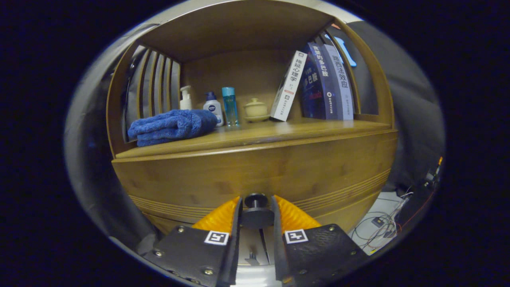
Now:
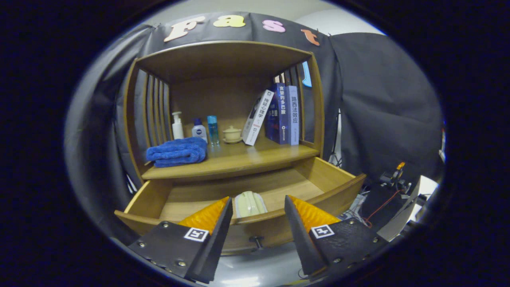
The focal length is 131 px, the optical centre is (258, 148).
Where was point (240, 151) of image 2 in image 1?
[263, 126]
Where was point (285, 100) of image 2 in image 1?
[325, 60]
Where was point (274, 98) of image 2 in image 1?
[309, 60]
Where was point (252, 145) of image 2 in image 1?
[283, 120]
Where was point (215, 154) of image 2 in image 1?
[224, 130]
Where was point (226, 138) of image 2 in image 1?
[248, 115]
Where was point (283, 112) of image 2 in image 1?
[324, 74]
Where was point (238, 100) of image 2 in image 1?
[264, 73]
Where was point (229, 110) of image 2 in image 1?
[253, 84]
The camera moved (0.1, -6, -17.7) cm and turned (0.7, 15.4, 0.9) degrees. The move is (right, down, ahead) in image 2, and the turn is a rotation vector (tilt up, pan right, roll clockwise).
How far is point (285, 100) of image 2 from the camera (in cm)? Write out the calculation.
Match in image 1: (325, 60)
Lens distortion: too large to triangulate
Depth ≈ 44.4 cm
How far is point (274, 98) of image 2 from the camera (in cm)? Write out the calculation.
Match in image 1: (309, 60)
Lens distortion: too large to triangulate
Depth ≈ 46.9 cm
